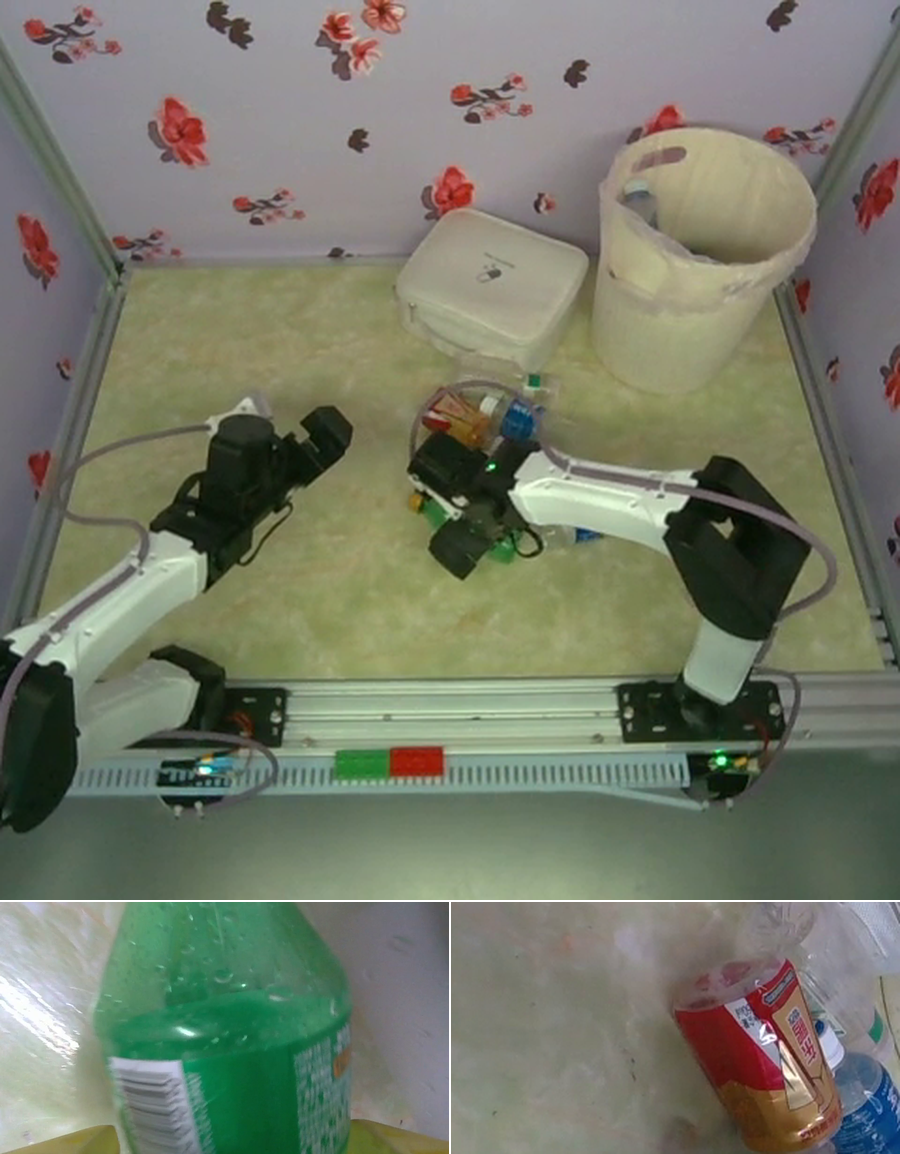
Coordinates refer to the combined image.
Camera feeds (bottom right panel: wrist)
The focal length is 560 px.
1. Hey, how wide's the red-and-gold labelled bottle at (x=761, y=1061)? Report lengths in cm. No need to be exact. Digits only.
6
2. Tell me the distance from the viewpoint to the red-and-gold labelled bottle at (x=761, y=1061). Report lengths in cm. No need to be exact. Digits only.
27
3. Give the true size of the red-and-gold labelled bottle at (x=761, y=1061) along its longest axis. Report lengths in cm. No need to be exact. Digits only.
10
